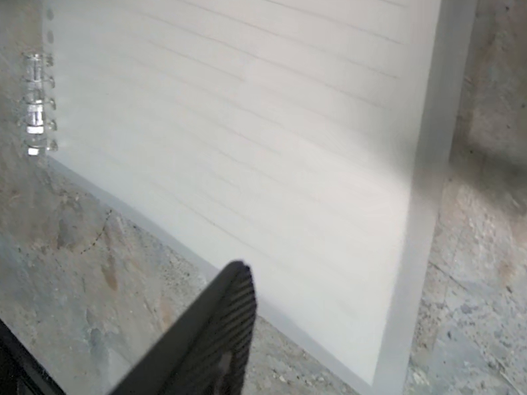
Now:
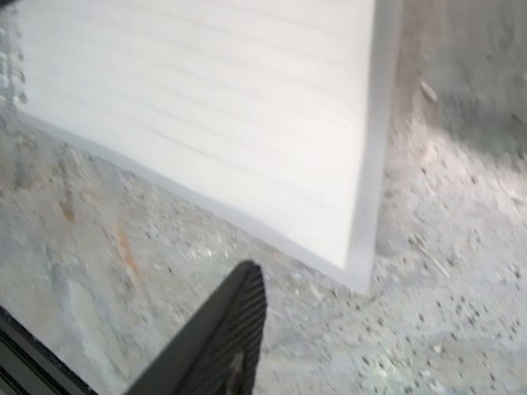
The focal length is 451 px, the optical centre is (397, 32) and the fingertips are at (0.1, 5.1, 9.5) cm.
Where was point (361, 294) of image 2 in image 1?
out of view
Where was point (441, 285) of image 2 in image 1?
out of view
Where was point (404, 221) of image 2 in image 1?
[484, 341]
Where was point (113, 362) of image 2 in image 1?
out of view
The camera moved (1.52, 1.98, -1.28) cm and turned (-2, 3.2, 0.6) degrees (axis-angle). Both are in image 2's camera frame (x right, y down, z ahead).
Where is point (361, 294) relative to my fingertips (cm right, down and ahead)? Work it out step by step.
Same point in image 1: out of view, so can't triangulate
Estimated depth ≈ 15.1 cm
Right of the camera ≈ -1.2 cm
Down from the camera ≈ 8.2 cm
Offset = (right, down, depth) − fingertips = (-1.2, 8.2, 15.1) − (0.1, 5.1, 9.5) = (-1.3, 3.1, 5.6) cm
Between the fingers? no
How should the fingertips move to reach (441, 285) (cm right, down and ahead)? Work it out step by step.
Same point in image 1: out of view, so can't triangulate
Estimated depth ≈ 13.8 cm
Right of the camera ≈ 1.3 cm
Down from the camera ≈ 7.2 cm
Offset = (right, down, depth) − fingertips = (1.3, 7.2, 13.8) − (0.1, 5.1, 9.5) = (1.2, 2.1, 4.3) cm
Between the fingers? no
